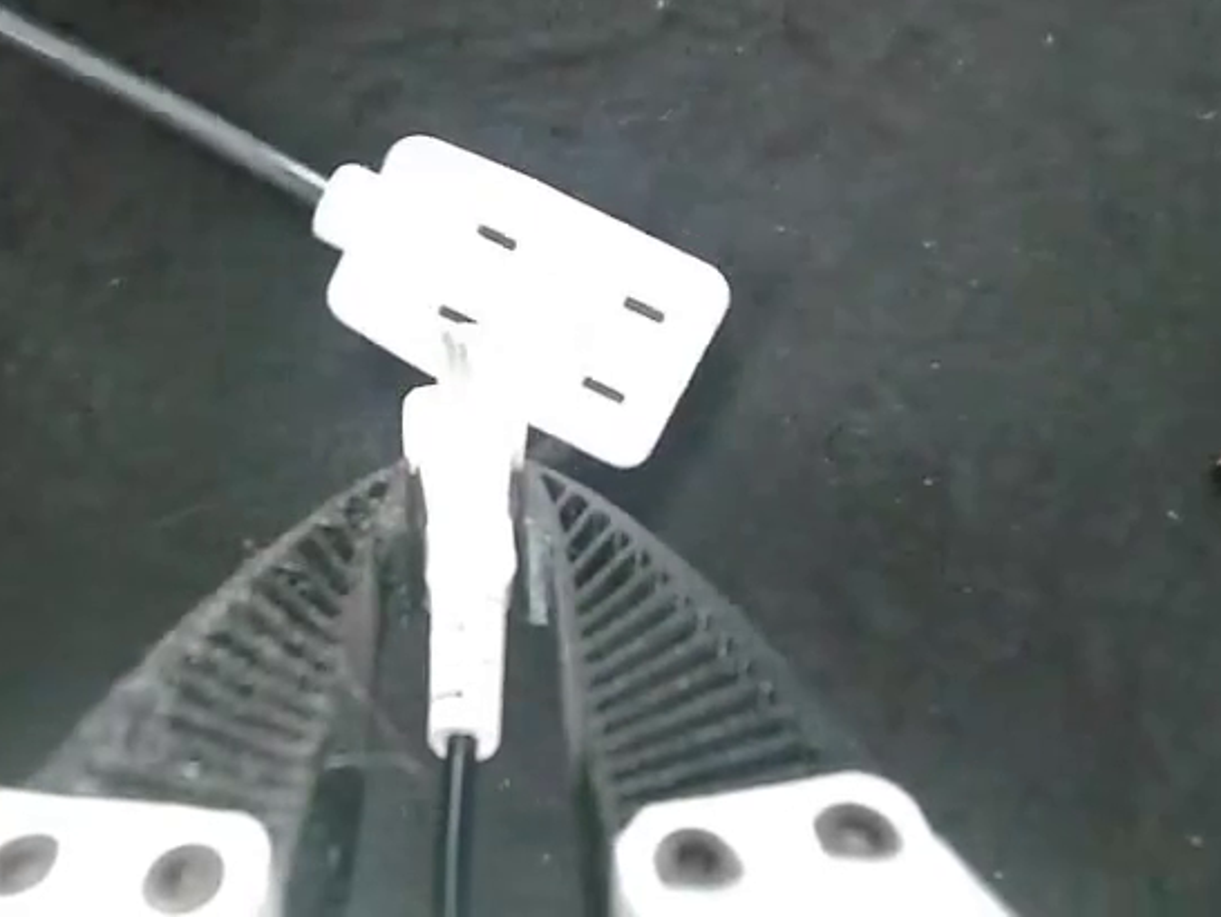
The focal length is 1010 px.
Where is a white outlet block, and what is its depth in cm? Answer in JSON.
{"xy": [607, 314], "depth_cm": 13.6}
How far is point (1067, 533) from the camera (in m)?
0.15
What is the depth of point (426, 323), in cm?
13.9
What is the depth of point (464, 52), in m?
0.15
